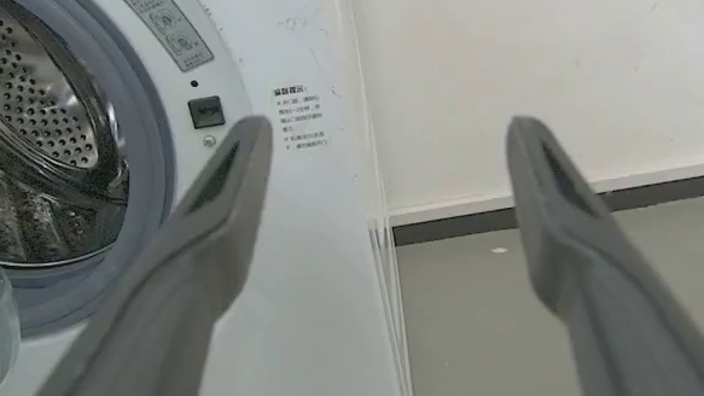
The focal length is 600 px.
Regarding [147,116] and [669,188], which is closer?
[147,116]

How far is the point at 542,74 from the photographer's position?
880 millimetres

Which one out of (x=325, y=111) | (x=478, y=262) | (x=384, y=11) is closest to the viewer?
(x=325, y=111)

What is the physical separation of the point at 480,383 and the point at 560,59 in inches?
18.65

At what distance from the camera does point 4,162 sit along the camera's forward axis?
789 millimetres

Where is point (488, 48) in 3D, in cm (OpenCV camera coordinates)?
(20.3, -22.1, 85.7)

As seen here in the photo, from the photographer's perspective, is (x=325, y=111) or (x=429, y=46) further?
(x=429, y=46)

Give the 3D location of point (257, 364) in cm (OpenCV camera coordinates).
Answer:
(-7.6, 13.2, 50.8)

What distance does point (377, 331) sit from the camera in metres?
0.49

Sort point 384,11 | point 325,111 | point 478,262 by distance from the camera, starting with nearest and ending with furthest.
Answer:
1. point 325,111
2. point 384,11
3. point 478,262

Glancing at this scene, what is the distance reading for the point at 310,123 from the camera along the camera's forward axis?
401mm

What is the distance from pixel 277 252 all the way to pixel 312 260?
0.087 ft

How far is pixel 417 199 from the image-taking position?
3.223 feet

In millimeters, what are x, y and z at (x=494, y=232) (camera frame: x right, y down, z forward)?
(246, 59, 1040)

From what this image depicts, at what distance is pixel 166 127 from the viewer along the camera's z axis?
1.396ft

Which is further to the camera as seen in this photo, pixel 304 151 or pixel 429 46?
pixel 429 46

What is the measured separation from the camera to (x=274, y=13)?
0.36 meters

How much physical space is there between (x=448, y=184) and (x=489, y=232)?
13.7 centimetres

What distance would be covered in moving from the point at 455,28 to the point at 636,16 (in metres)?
0.27

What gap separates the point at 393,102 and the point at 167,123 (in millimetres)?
516

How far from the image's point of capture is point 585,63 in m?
0.87

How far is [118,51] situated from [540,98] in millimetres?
677

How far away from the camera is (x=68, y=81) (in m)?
0.78
